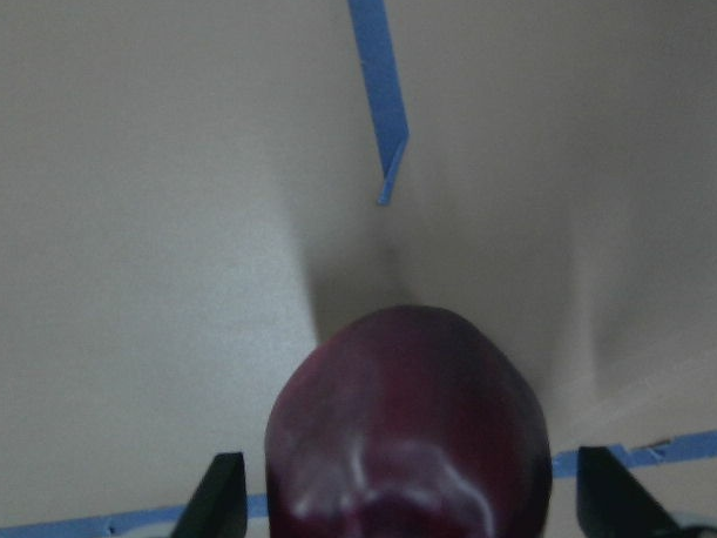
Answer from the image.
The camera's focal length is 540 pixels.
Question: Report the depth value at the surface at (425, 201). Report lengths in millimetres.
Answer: Roughly 164 millimetres.

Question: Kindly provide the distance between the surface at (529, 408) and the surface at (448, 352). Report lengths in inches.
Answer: roughly 1.7 inches

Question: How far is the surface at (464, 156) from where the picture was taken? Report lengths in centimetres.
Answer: I'd say 15.9 centimetres.

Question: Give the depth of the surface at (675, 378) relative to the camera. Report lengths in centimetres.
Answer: 16.9 centimetres or so.

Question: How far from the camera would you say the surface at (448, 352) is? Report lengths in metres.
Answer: The surface at (448, 352) sits about 0.140 metres away.

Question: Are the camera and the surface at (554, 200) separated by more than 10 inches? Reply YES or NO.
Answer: NO.

